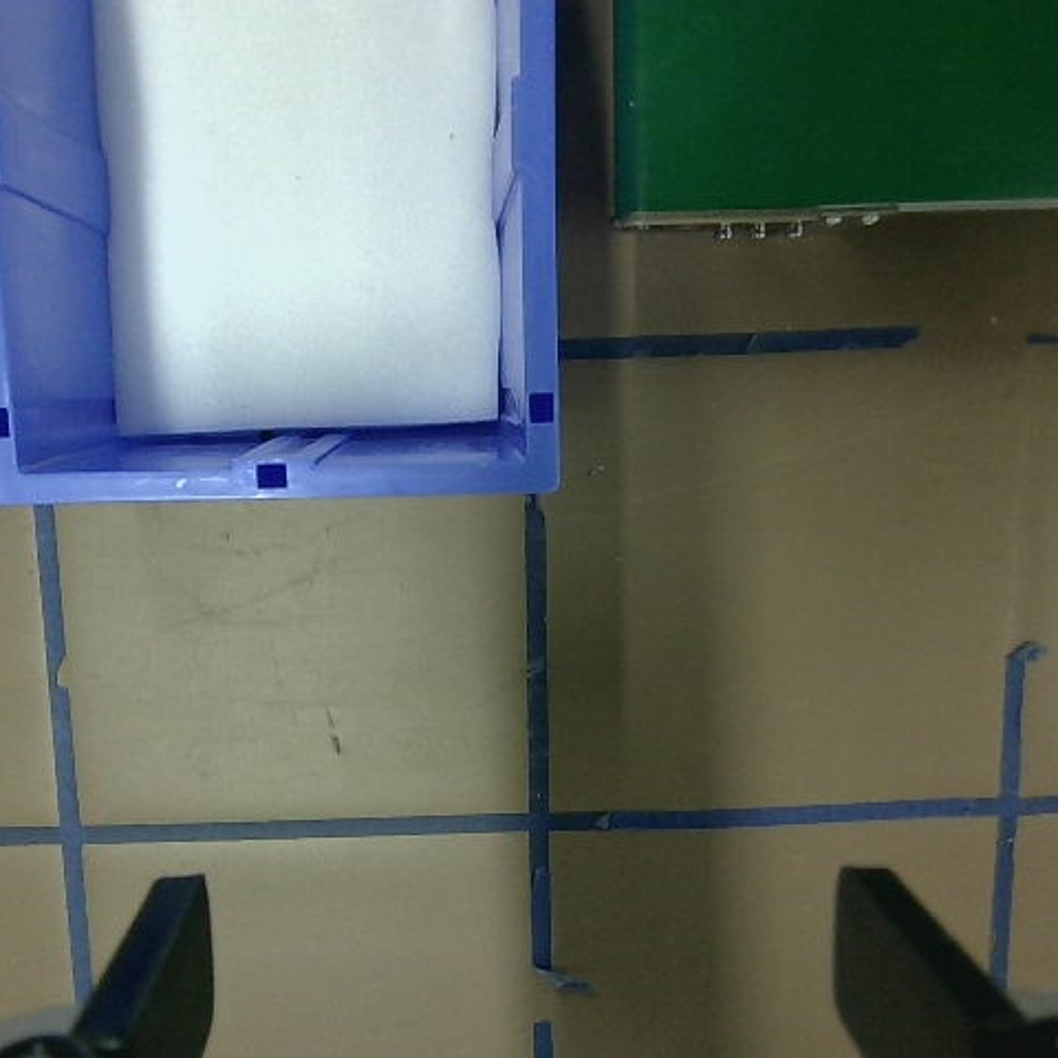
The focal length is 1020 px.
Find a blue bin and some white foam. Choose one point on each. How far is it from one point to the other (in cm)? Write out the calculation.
Blue bin: at (56, 89), depth ≈ 38.0 cm
White foam: at (300, 144), depth ≈ 41.0 cm
Difference across the image ≈ 8.8 cm
Depth difference = 41.0 - 38.0 = 3.0 cm
Total distance = sqrt(difference across the image^2 + depth difference^2) = sqrt(8.8^2 + 3.0^2) = 9.3 cm
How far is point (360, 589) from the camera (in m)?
0.485
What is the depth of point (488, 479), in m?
0.333
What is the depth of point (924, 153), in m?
0.373
